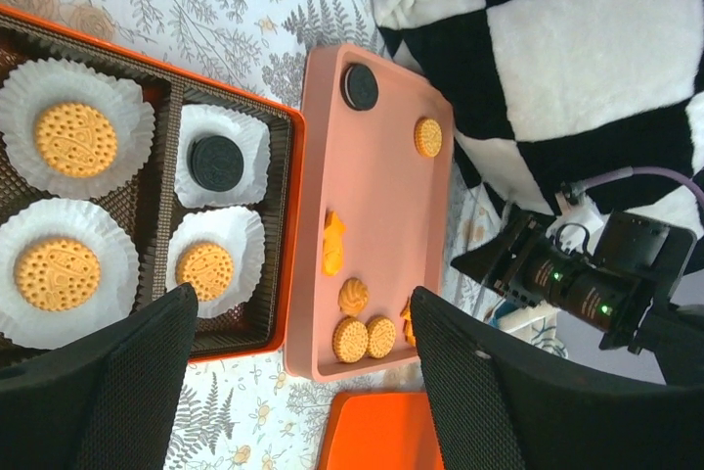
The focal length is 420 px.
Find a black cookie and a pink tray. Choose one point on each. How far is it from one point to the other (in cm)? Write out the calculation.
Black cookie: at (215, 161), depth ≈ 34.2 cm
Pink tray: at (371, 180), depth ≈ 47.1 cm
Difference in the image plane ≈ 14.5 cm
Depth difference = 47.1 − 34.2 = 12.9 cm
Distance = √(difference in the image plane² + depth difference²) = √(14.5² + 12.9²) = 19.4 cm
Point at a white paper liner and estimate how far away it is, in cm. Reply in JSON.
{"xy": [36, 328], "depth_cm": 26.4}
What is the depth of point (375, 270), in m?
0.488
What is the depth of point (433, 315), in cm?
12.4
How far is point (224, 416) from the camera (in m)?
0.384
